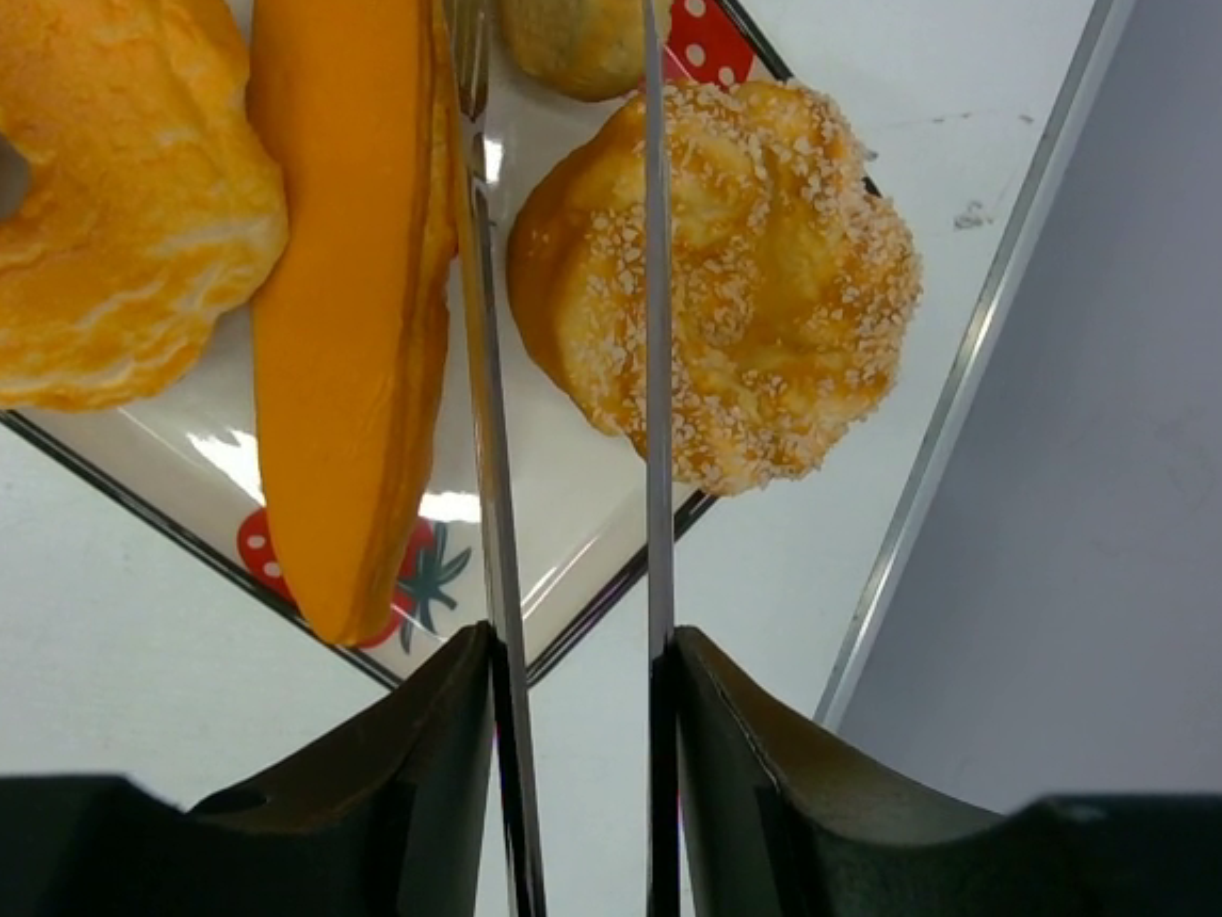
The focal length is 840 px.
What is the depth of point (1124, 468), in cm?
32.5
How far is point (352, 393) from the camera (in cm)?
25.2
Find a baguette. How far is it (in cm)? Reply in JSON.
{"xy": [348, 288], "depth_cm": 24.4}
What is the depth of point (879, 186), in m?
0.321
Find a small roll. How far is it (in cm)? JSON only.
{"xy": [570, 26], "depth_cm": 22.6}
